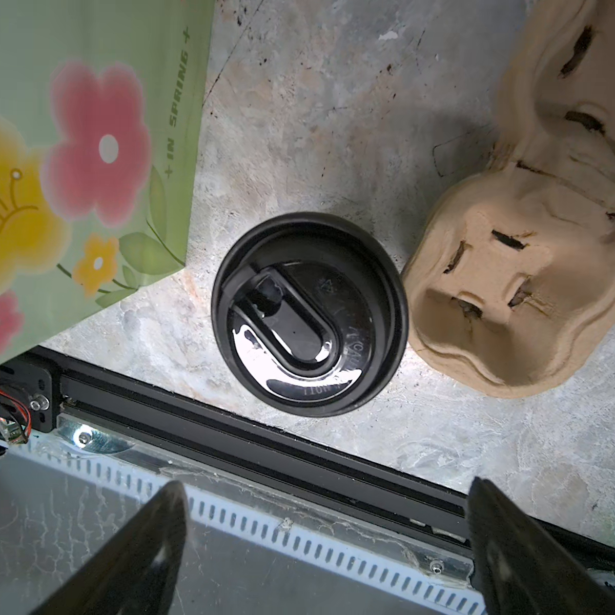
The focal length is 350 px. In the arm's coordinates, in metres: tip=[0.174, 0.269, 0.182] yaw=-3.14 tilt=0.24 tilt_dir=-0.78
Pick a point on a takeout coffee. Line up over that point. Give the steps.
Takeout coffee: pixel (310, 314)
Where the gripper would land: (344, 392)
Error right in the image ~ -0.014 m
Error up in the image ~ 0.031 m
Image right, in the arm's axes = (cos(yaw), sin(yaw)) = (cos(-3.14), sin(-3.14)) = (-1.000, -0.002)
Image up, in the arm's axes = (-sin(yaw), cos(yaw)) = (0.002, -1.000)
Move = error right * image right + error up * image up = -0.014 * (-1.000, -0.002) + 0.031 * (0.002, -1.000) = (0.014, -0.031) m
Target = tip + move = (0.174, 0.269) + (0.014, -0.031) = (0.188, 0.238) m
Distance to move = sqrt(0.014**2 + (-0.031)**2) = 0.034 m
Lined up to begin with (within 0.02 m)? 0.034 >= 0.02, so no
